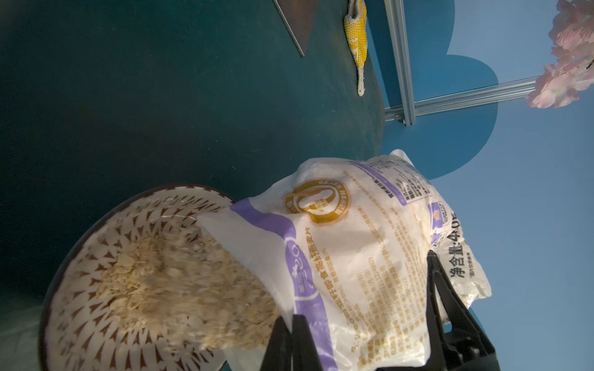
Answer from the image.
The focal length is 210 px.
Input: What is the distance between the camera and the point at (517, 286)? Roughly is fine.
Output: 52 cm
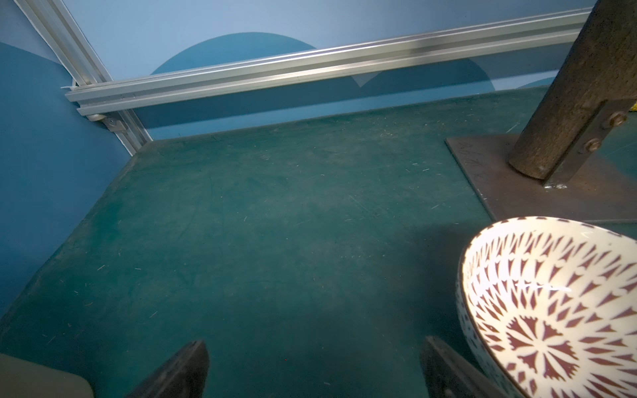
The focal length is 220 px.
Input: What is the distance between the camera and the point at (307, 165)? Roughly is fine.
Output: 29 cm
